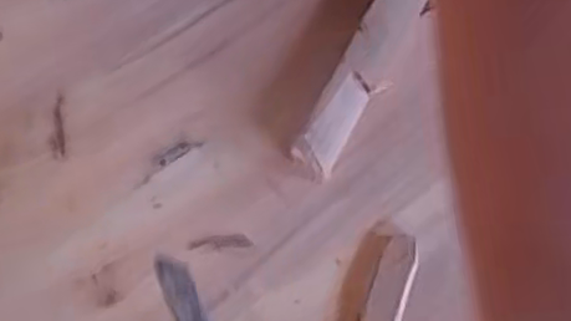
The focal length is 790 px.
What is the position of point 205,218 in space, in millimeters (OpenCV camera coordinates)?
(-41, 29, 400)

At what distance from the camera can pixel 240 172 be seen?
16.23 inches

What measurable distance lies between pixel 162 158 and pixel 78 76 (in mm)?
73

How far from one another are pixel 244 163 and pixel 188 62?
0.241 ft

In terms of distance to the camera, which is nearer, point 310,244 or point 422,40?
point 310,244

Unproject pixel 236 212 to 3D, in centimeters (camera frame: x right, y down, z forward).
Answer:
(-2.5, 2.6, 40.2)

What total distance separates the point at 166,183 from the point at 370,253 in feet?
0.36

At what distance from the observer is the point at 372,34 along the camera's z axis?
0.43 m

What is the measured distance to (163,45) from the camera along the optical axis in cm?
45.0

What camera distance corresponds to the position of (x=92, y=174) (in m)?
0.41

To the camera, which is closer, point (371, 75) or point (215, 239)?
point (215, 239)

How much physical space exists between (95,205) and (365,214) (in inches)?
5.46

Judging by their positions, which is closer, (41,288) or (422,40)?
(41,288)

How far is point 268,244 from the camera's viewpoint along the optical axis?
0.40 m

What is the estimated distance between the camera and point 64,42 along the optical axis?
0.45 m

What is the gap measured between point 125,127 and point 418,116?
0.16 m

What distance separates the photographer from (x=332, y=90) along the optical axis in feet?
1.38

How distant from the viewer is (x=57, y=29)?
1.484 ft

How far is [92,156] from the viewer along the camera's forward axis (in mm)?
414

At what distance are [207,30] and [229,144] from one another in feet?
0.26

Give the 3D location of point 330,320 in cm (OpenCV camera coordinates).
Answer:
(2.1, 7.6, 37.7)
